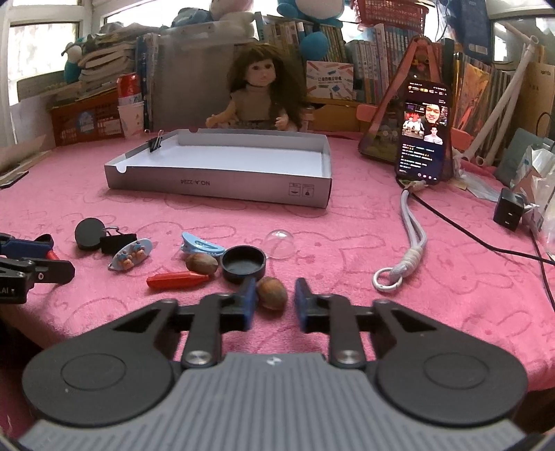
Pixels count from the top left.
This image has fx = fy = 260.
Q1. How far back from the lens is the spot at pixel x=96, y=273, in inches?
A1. The depth is 7.0 inches.

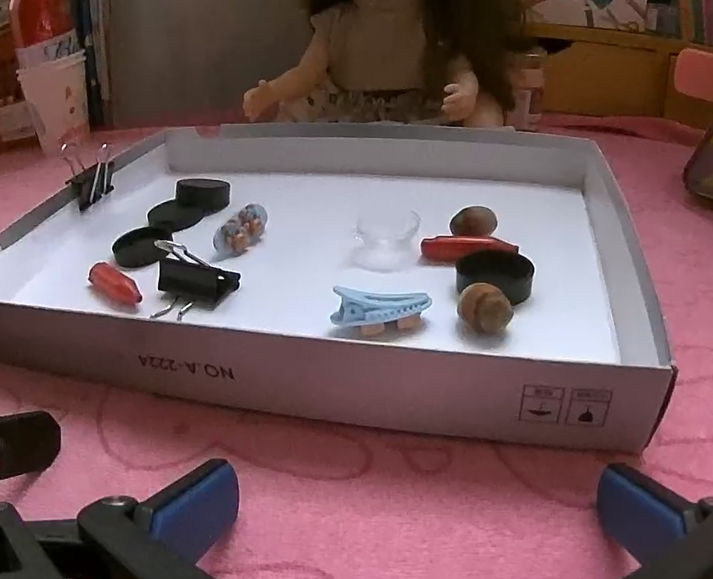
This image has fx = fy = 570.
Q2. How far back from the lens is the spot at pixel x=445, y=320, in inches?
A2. The depth is 9.0 inches.

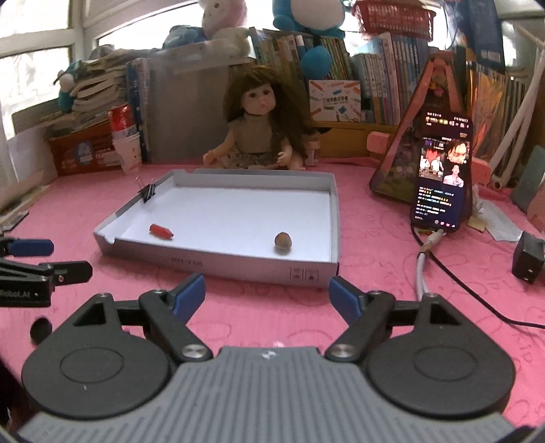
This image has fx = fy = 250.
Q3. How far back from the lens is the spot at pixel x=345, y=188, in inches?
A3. The depth is 17.4 inches.

